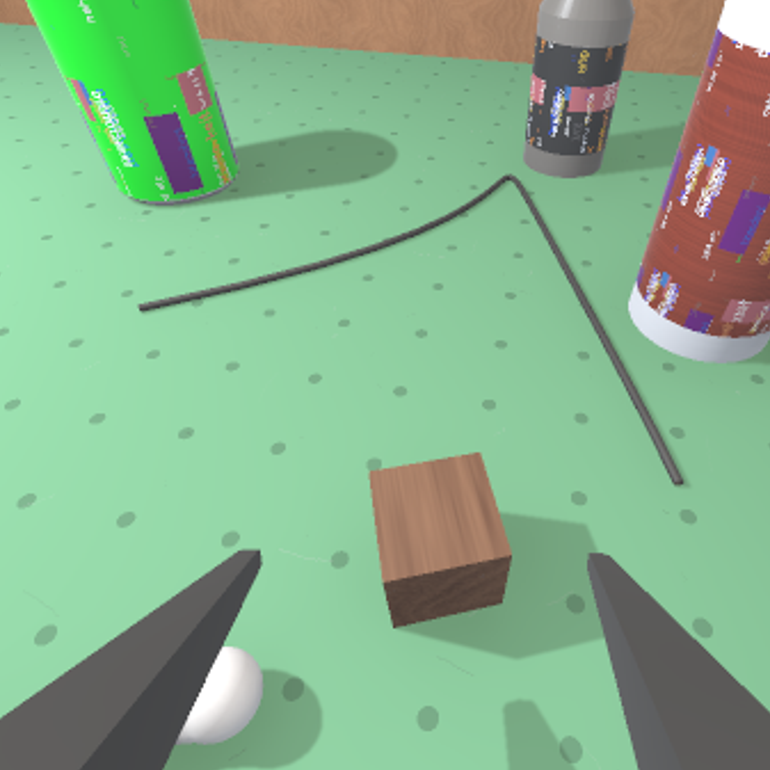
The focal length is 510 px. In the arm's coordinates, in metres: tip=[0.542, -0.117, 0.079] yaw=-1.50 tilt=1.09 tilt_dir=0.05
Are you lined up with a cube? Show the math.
Cube: at (439, 538)
Going straight down, the gripper lands at: (430, 644)
Error right in the picture ≈ 0.003 m
Error up in the picture ≈ 0.016 m
Picture right, in the arm's axes = (cos(yaw), sin(yaw)) = (cos(-1.50), sin(-1.50)) = (0.071, -0.997)
Picture up, in the arm's axes = (-sin(yaw), cos(yaw)) = (0.997, 0.071)
Move = error right × picture right + error up × picture up = 0.003 × (0.071, -0.997) + 0.016 × (0.997, 0.071) = (0.016, -0.002) m
Goal = tip + move = (0.542, -0.117) + (0.016, -0.002) = (0.558, -0.119) m
Length of the move = √(0.016² + (-0.002)²) = 0.016 m
Lined up (within 0.02 m)? 0.016 < 0.02, so yes
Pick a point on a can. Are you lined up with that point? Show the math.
Can: at (135, 71)
Going straight down, the gripper lands at: (430, 644)
Error right in the picture ≈ -0.162 m
Error up in the picture ≈ 0.249 m
Picture right, in the arm's axes = (cos(yaw), sin(yaw)) = (cos(-1.50), sin(-1.50)) = (0.071, -0.997)
Picture up, in the arm's axes = (-sin(yaw), cos(yaw)) = (0.997, 0.071)
Move = error right × picture right + error up × picture up = -0.162 × (0.071, -0.997) + 0.249 × (0.997, 0.071) = (0.237, 0.179) m
Goal = tip + move = (0.542, -0.117) + (0.237, 0.179) = (0.779, 0.062) m
Length of the move = √(0.237² + 0.179²) = 0.297 m
Lined up (within 0.02 m)? 0.297 ≥ 0.02, so no
